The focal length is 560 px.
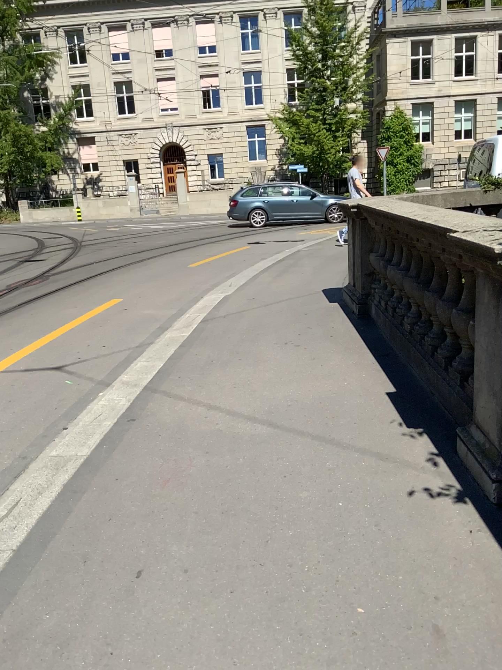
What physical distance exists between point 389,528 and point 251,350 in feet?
8.18

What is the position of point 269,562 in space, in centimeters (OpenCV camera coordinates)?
(6, 85, 205)

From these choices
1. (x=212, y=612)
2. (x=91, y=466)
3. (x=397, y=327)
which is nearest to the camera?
(x=212, y=612)

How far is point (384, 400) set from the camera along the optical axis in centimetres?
341

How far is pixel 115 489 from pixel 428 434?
5.35 feet

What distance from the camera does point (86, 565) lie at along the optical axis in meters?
2.14

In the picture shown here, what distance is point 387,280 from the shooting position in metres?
4.52

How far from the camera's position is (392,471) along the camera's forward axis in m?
2.57

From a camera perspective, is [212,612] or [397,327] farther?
[397,327]

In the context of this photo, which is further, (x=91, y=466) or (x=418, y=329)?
(x=418, y=329)

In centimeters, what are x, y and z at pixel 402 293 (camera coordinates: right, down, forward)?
(112, -30, 415)

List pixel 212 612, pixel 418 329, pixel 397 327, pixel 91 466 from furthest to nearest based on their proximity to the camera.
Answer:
pixel 397 327
pixel 418 329
pixel 91 466
pixel 212 612

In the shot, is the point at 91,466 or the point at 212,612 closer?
the point at 212,612

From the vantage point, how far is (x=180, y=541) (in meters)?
2.22

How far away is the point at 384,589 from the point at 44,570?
1.27m

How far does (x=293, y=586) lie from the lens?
1.93 meters

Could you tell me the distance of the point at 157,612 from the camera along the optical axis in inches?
73.5

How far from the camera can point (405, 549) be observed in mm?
2049

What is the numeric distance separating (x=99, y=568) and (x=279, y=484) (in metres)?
0.86

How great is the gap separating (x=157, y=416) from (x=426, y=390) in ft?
5.41

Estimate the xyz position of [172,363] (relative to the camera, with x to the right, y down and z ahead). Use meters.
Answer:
(-0.62, 0.24, 4.34)

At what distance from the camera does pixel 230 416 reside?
3367 mm

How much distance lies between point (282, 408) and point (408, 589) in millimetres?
1627
